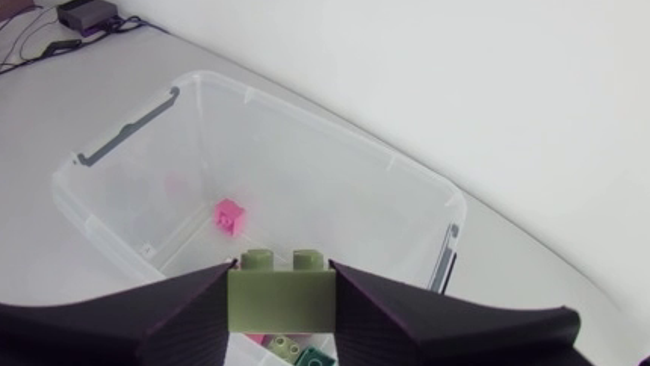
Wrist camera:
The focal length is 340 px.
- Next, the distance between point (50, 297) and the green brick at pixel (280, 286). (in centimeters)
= 37.1
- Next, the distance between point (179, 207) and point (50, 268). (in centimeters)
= 19.0
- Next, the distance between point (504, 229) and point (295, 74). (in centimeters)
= 44.4
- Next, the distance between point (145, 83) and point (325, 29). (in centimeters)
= 35.3
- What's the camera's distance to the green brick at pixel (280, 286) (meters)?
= 0.098
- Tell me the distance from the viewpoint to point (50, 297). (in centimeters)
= 28.8
